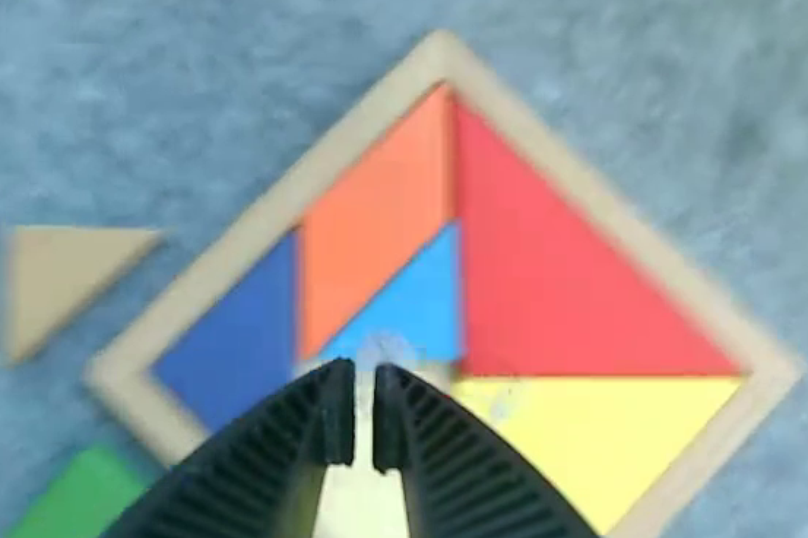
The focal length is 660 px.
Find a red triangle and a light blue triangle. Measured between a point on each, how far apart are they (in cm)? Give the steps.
Red triangle: pixel (557, 304), depth: about 15.6 cm
Light blue triangle: pixel (417, 306), depth: about 15.4 cm
Difference across the image: about 3.3 cm
Depth difference = 15.6 - 15.4 = 0.2 cm
Distance = sqrt(difference across the image^2 + depth difference^2) = sqrt(3.3^2 + 0.2^2) = 3.3 cm
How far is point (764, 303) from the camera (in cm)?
16.7
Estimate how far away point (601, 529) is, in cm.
15.3
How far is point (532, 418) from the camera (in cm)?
15.3
